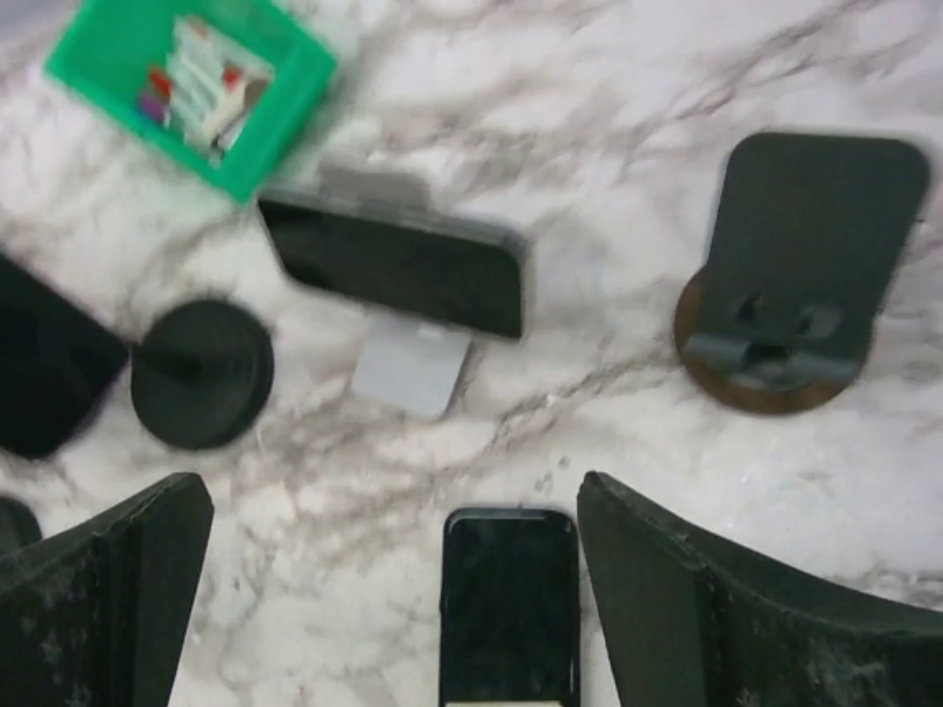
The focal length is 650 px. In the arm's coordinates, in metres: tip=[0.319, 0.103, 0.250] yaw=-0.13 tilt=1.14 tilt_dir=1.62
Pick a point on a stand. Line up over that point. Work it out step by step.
Stand: pixel (774, 320)
Spot straight below the gripper: (558, 529)
Gap right in the image: about 0.107 m
Gap up in the image: about 0.082 m
Image right, in the arm's axes = (cos(yaw), sin(yaw)) = (cos(-0.13), sin(-0.13)) = (0.992, -0.130)
Image up, in the arm's axes = (-sin(yaw), cos(yaw)) = (0.130, 0.992)
Move = gap right * image right + gap up * image up = 0.107 * (0.992, -0.130) + 0.082 * (0.130, 0.992) = (0.117, 0.067) m
Goal = tip + move = (0.319, 0.103) + (0.117, 0.067) = (0.436, 0.170) m
Distance to move = sqrt(0.117^2 + 0.067^2) = 0.135 m
Lined up to begin with (within 0.02 m)? 0.135 >= 0.02, so no
